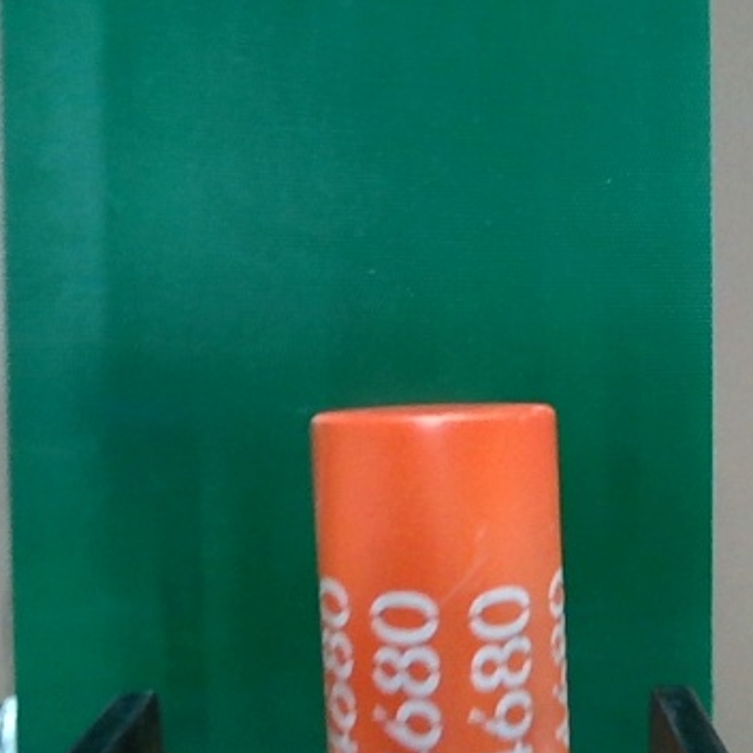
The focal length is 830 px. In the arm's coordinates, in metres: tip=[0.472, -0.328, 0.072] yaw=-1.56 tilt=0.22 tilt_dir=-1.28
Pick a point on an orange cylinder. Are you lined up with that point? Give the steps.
Orange cylinder: pixel (440, 643)
Spot straight below the gripper: (411, 707)
Offset right in the image ~ -0.002 m
Offset up in the image ~ 0.028 m
Image right, in the arm's axes = (cos(yaw), sin(yaw)) = (cos(-1.56), sin(-1.56)) = (0.011, -1.000)
Image up, in the arm's axes = (-sin(yaw), cos(yaw)) = (1.000, 0.011)
Move = offset right * image right + offset up * image up = -0.002 * (0.011, -1.000) + 0.028 * (1.000, 0.011) = (0.028, 0.002) m
Goal = tip + move = (0.472, -0.328) + (0.028, 0.002) = (0.500, -0.326) m
Length of the move = sqrt(0.028**2 + 0.002**2) = 0.028 m
Lined up (within 0.02 m)? 0.028 >= 0.02, so no
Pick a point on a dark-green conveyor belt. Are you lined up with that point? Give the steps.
Dark-green conveyor belt: pixel (350, 195)
Spot straight below the gripper: (411, 707)
Offset right in the image ~ -0.009 m
Offset up in the image ~ 0.104 m
Image right, in the arm's axes = (cos(yaw), sin(yaw)) = (cos(-1.56), sin(-1.56)) = (0.011, -1.000)
Image up, in the arm's axes = (-sin(yaw), cos(yaw)) = (1.000, 0.011)
Move = offset right * image right + offset up * image up = -0.009 * (0.011, -1.000) + 0.104 * (1.000, 0.011) = (0.104, 0.010) m
Goal = tip + move = (0.472, -0.328) + (0.104, 0.010) = (0.576, -0.318) m
Length of the move = sqrt(0.104**2 + 0.010**2) = 0.104 m
Lined up (within 0.02 m)? 0.104 >= 0.02, so no
